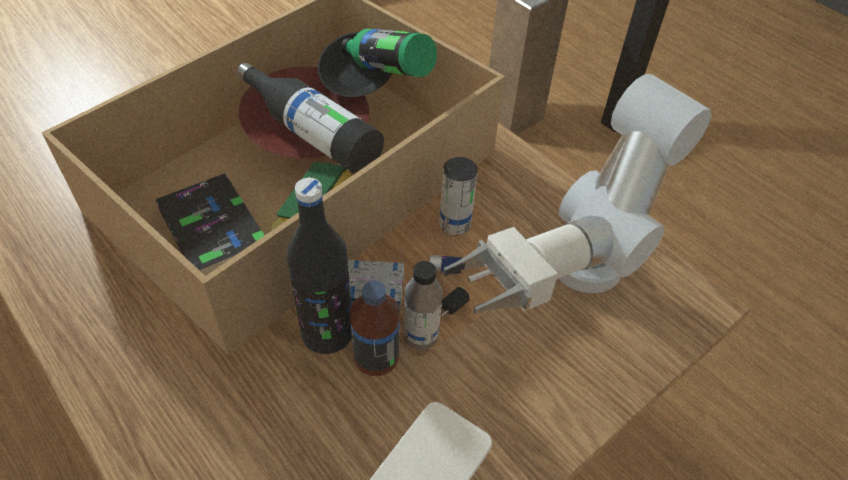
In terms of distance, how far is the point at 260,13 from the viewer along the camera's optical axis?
155.6cm

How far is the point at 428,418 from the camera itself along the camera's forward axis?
74.8cm

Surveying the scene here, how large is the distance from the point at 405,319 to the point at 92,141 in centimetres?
57.4

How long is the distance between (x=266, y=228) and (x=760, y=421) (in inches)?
56.91

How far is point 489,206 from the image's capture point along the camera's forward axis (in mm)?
1195

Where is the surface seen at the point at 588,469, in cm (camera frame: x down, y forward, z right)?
(57.8, 175.0, 41.4)

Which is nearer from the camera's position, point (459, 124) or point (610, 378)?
point (610, 378)

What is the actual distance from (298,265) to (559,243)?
1.082ft

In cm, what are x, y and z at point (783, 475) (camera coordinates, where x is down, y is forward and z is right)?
(59.5, 175.7, 90.8)

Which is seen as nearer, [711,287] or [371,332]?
[371,332]

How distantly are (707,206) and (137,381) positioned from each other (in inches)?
77.89

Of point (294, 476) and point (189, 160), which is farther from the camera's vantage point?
point (189, 160)

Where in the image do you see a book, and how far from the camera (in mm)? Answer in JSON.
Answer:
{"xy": [209, 222], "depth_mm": 1111}

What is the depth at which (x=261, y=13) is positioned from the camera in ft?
5.11

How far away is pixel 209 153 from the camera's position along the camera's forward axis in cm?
125.3

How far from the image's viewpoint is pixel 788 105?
2738mm

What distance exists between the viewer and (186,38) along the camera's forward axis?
148.5 cm

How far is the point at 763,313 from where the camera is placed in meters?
2.08
